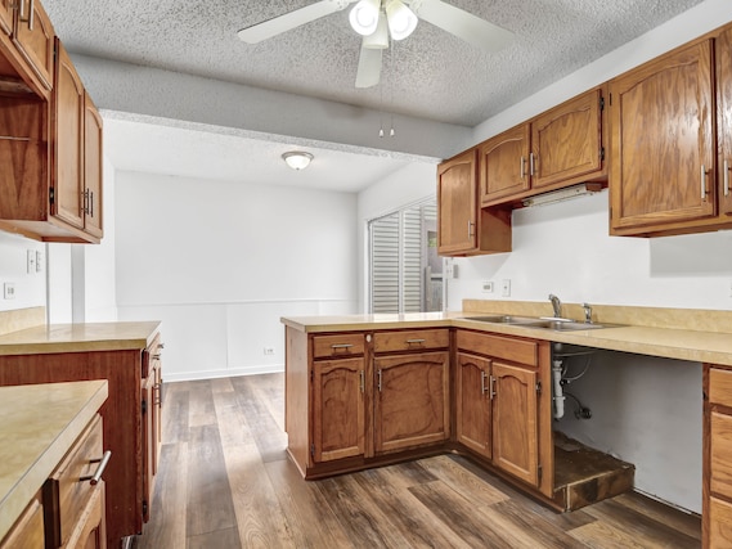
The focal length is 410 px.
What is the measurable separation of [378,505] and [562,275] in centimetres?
177

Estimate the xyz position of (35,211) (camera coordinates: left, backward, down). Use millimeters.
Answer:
(1301, -1539, -248)

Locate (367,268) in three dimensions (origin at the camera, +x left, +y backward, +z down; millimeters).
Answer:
(-6, -5569, -89)

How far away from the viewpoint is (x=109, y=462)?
1662mm

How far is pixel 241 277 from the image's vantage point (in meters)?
5.08

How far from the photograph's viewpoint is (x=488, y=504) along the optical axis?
2.13 meters

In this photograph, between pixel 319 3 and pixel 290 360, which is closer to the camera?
pixel 319 3

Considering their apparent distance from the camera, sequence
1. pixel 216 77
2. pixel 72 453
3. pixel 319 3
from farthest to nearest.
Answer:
pixel 216 77
pixel 319 3
pixel 72 453

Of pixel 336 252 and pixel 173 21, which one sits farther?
pixel 336 252

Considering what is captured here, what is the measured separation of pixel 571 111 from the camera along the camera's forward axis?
7.40 feet

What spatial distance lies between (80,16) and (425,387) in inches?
107

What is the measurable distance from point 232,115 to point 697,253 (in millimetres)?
2666

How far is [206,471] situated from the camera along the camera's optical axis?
2.45 m

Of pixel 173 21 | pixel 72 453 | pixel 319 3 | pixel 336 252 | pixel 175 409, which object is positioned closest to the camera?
pixel 72 453

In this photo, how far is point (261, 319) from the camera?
5172 millimetres

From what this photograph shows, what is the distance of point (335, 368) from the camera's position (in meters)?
2.39

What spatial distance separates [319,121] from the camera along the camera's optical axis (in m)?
2.83

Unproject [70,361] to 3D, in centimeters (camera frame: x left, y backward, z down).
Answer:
(122, -162, 36)

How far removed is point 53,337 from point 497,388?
2247mm

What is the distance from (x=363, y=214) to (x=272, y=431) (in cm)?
328

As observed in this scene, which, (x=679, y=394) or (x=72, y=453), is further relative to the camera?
(x=679, y=394)

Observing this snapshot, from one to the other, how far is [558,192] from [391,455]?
74.9 inches

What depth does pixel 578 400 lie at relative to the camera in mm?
2603
